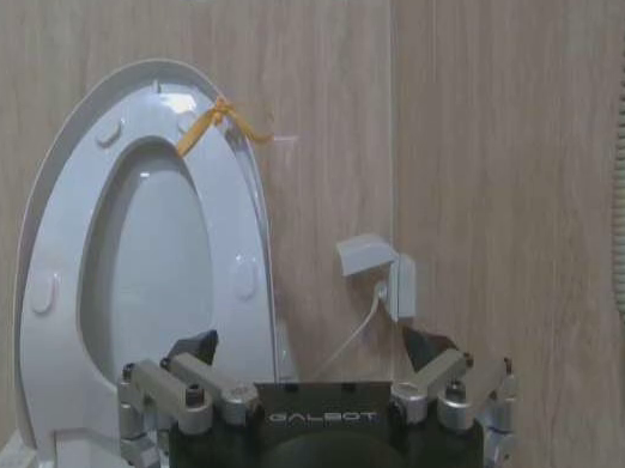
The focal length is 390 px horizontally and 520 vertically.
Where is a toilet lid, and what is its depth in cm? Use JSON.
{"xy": [145, 247], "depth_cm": 63.4}
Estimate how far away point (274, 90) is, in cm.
90.9
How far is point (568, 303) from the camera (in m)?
0.398
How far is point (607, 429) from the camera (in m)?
0.355
